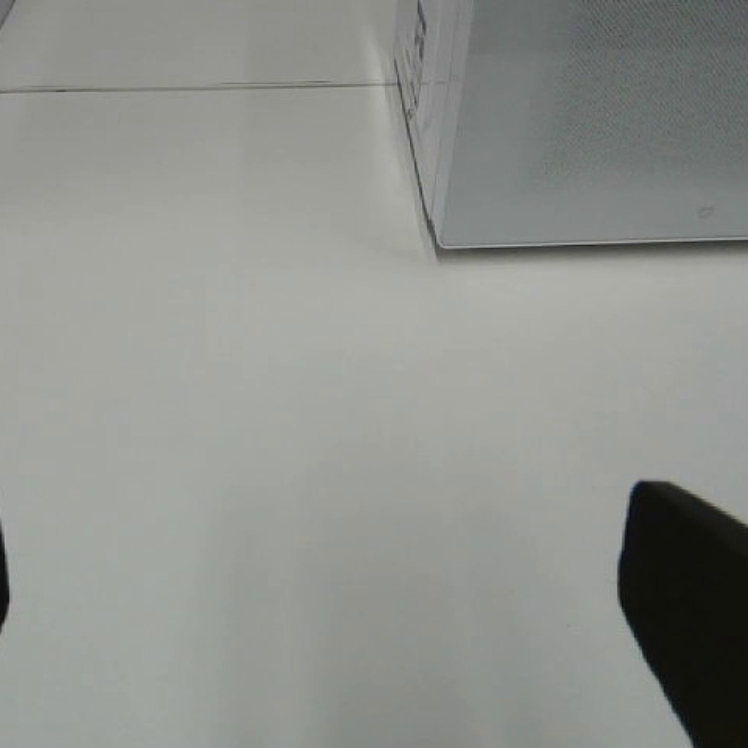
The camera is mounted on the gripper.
Up or down, going by the wrist camera, to point the end effector at the microwave near 572,120?
up

How far does the TCP still need to travel forward to reach the level of the microwave near 572,120, in centimeters?
34.8

quick check: the microwave near 572,120 left or right of the tool tip
right

